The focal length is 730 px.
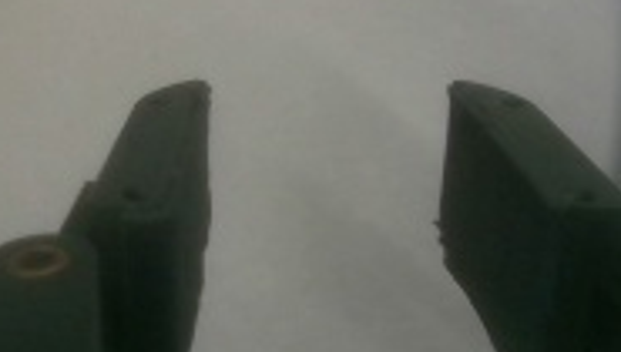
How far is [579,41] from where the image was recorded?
16.2 centimetres

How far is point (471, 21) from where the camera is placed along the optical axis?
165 millimetres

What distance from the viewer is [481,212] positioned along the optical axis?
89 mm

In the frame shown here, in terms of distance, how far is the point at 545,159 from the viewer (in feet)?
0.27

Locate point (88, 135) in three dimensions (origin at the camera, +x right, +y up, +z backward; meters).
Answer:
(-0.050, 0.009, -0.163)

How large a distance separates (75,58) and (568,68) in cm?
11.3

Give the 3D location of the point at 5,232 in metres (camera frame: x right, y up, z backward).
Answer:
(-0.067, -0.012, -0.158)

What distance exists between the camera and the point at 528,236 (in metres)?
0.08

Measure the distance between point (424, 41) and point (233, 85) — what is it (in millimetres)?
44

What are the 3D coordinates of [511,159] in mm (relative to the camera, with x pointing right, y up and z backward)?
(22, 2, -81)

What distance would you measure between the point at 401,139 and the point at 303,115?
22 millimetres

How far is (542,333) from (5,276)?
2.07 inches

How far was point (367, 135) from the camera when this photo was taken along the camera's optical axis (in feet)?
0.52

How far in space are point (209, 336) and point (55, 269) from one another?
0.09 meters

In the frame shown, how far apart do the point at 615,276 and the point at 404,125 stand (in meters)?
0.09

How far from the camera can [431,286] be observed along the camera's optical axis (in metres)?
0.15

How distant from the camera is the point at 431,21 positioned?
0.545 feet

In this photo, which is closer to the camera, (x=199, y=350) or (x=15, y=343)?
(x=15, y=343)

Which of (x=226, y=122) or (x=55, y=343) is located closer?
(x=55, y=343)

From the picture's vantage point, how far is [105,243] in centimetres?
7.2
